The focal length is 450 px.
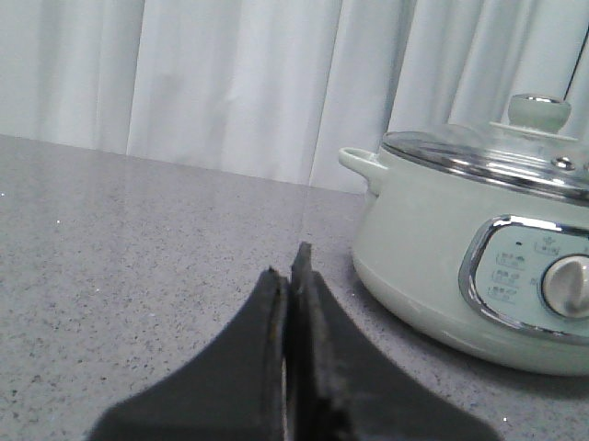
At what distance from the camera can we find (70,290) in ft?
1.09

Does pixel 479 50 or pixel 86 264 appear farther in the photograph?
pixel 479 50

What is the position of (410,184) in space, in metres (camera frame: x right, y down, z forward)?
(0.086, -0.012, 0.336)

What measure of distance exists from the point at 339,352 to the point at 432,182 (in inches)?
10.27

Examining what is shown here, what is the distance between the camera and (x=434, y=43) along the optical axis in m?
0.72

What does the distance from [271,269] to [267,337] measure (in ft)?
0.15

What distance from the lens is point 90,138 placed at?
775 millimetres

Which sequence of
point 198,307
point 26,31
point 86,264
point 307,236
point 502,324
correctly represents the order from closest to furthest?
point 502,324
point 198,307
point 86,264
point 307,236
point 26,31

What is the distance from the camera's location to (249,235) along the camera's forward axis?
0.51 m

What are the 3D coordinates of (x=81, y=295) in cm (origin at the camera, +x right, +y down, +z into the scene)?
(-15.5, 6.9, 33.0)

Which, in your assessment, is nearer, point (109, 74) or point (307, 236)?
point (307, 236)

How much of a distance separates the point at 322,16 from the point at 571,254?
1.835ft

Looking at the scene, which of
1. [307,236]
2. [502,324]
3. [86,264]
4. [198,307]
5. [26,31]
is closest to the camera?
[502,324]

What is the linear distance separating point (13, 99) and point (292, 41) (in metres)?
0.47

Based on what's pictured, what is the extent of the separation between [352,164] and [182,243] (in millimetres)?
193

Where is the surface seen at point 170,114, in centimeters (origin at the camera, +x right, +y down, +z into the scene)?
(-21.0, -14.5, 76.2)

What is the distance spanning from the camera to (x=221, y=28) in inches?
28.50

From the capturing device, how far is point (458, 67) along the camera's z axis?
2.473ft

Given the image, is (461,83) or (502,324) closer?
(502,324)

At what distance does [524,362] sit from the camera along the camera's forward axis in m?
0.31

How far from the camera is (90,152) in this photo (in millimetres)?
763

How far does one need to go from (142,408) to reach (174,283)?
0.33m

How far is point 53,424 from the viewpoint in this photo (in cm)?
21.6
